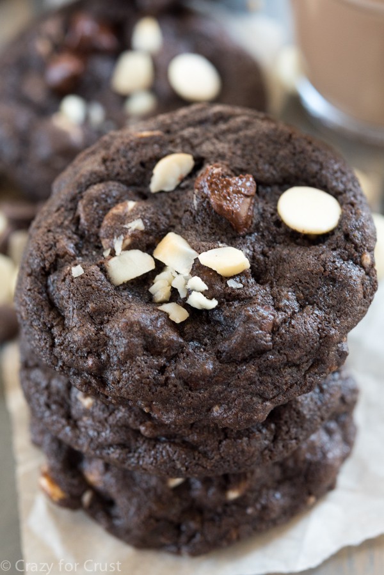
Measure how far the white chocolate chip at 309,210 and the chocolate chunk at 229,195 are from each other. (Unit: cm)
Approx. 1.7 centimeters
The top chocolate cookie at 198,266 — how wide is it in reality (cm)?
Approx. 7.4 centimeters
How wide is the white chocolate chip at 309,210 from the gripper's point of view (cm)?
Approx. 1.3 centimeters
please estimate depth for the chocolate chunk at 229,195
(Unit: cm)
Approx. 20.1 centimeters
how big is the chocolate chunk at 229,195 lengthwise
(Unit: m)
Approx. 0.015 meters
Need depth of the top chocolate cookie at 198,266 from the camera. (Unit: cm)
Approx. 19.6 centimeters
